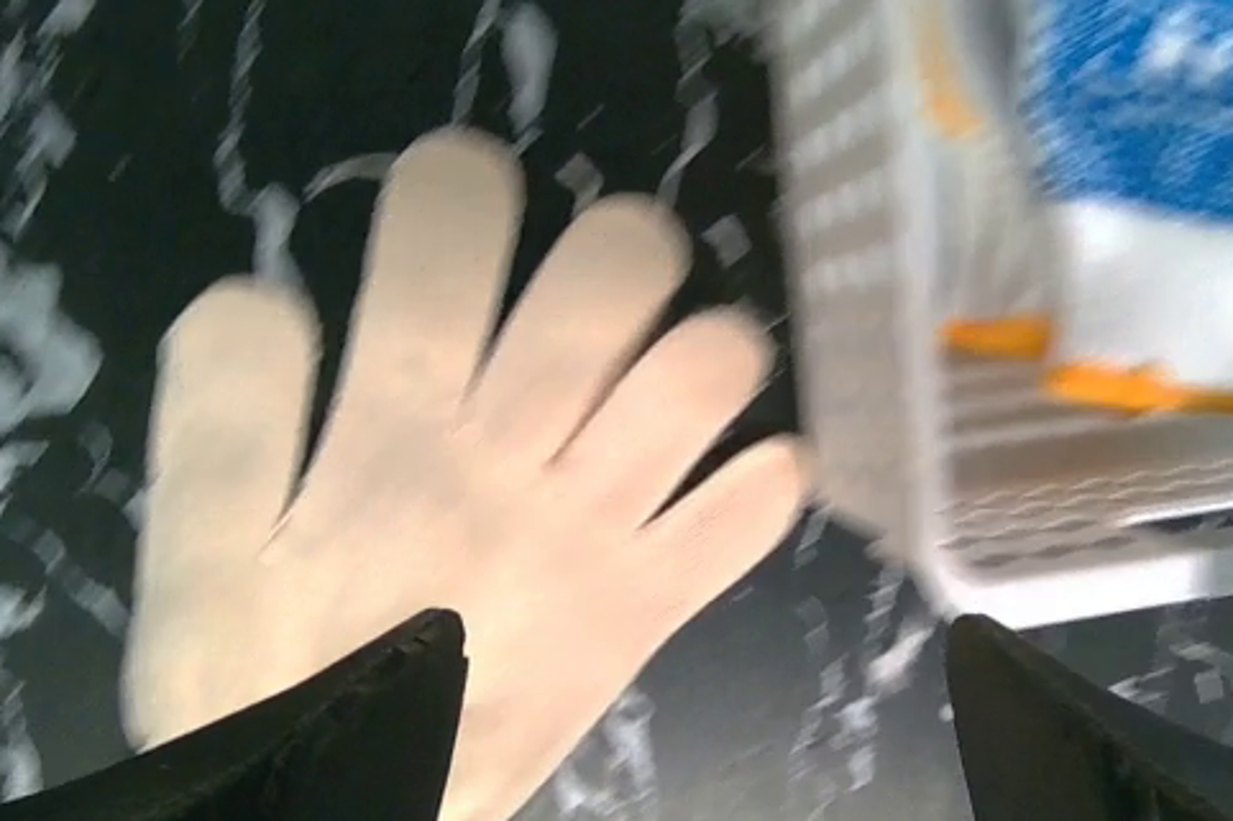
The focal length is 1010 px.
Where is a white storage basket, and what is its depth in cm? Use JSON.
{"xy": [1039, 512], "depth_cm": 25.0}
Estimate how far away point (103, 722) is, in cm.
23.6
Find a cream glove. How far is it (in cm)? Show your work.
Pixel: (482, 487)
Endpoints: (209, 293), (620, 692)
Span in the image = √((620 - 209)² + (692 - 293)²) = 573 px
Real span ≈ 13.7 cm
Depth = focal length · real span / span in the image = 1010 · 13.7 / 573 = 24.1 cm
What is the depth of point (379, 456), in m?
0.24
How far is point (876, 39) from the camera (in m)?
0.19
